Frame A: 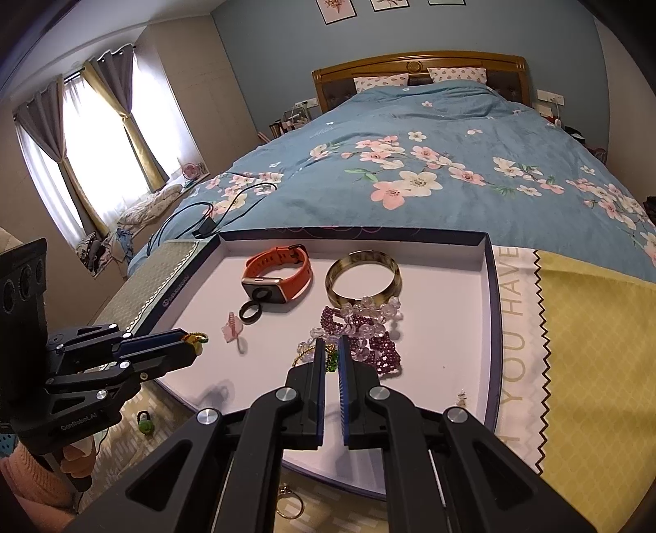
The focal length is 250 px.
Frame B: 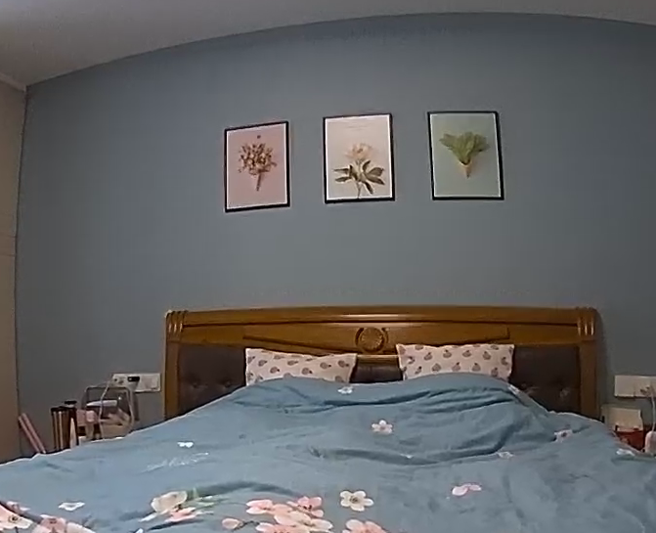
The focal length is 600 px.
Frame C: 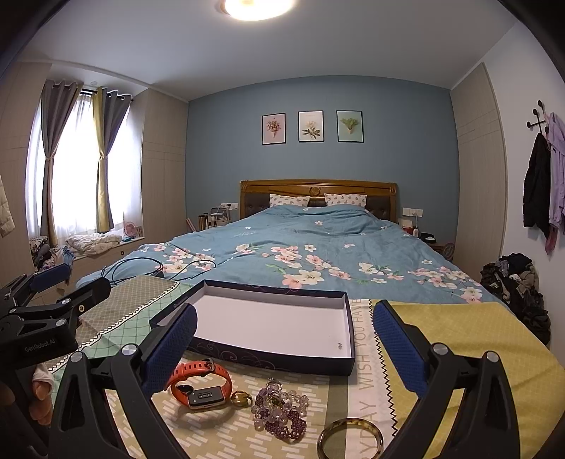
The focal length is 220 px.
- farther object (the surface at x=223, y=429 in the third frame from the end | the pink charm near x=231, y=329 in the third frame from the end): the pink charm near x=231, y=329 in the third frame from the end
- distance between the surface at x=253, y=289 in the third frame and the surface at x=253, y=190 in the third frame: 220.7 centimetres
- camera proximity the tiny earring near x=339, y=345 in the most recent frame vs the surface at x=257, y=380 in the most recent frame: the surface at x=257, y=380 in the most recent frame
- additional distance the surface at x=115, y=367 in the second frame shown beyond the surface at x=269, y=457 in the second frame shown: 150.1 centimetres
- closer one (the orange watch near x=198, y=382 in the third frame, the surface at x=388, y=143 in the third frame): the orange watch near x=198, y=382 in the third frame
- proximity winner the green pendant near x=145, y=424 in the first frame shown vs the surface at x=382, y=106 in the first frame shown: the green pendant near x=145, y=424 in the first frame shown
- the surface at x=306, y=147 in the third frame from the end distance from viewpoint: 88.8 centimetres
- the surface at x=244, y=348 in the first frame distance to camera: 19.2 centimetres
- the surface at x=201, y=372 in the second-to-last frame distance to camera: 246.7 centimetres
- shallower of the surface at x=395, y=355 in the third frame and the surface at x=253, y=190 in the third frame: the surface at x=395, y=355 in the third frame
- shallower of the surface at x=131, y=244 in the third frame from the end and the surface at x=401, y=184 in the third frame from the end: the surface at x=401, y=184 in the third frame from the end
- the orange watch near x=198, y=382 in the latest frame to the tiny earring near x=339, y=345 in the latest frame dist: 20.0 centimetres
